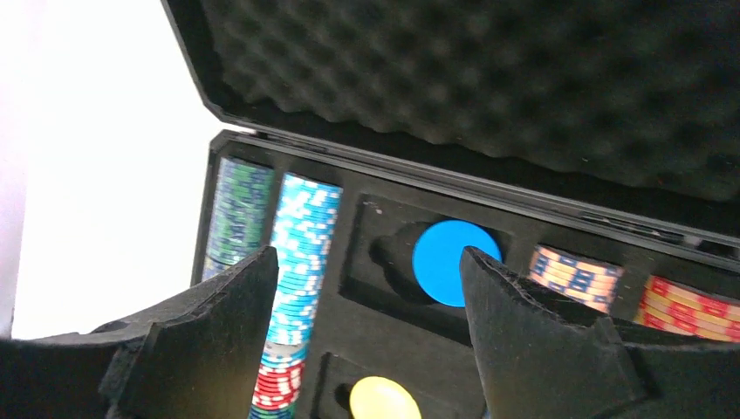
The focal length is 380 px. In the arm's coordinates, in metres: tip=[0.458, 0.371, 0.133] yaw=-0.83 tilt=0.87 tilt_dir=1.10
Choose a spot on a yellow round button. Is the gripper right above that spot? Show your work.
Yellow round button: at (381, 401)
Going straight down, the gripper lands at: (422, 226)
Offset right in the image ≈ -0.026 m
Offset up in the image ≈ -0.119 m
Image right, in the arm's axes = (cos(yaw), sin(yaw)) = (cos(-0.83), sin(-0.83)) = (0.675, -0.738)
Image up, in the arm's axes = (-sin(yaw), cos(yaw)) = (0.738, 0.675)
Move = offset right × image right + offset up × image up = -0.026 × (0.675, -0.738) + (-0.119) × (0.738, 0.675) = (-0.105, -0.061) m
New position = tip + move = (0.458, 0.371) + (-0.105, -0.061) = (0.353, 0.310) m
Length of the move = √((-0.105)² + (-0.061)²) = 0.121 m
Lined up (within 0.02 m)? 0.121 ≥ 0.02, so no
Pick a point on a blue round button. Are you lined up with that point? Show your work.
Blue round button: at (453, 235)
Going straight down, the gripper lands at: (422, 226)
Offset right in the image ≈ 0.019 m
Offset up in the image ≈ -0.003 m
Image right, in the arm's axes = (cos(yaw), sin(yaw)) = (cos(-0.83), sin(-0.83)) = (0.675, -0.738)
Image up, in the arm's axes = (-sin(yaw), cos(yaw)) = (0.738, 0.675)
Move = offset right × image right + offset up × image up = 0.019 × (0.675, -0.738) + (-0.003) × (0.738, 0.675) = (0.011, -0.016) m
New position = tip + move = (0.458, 0.371) + (0.011, -0.016) = (0.469, 0.355) m
Length of the move = √(0.011² + (-0.016)²) = 0.019 m
Lined up (within 0.02 m)? 0.019 < 0.02, so yes
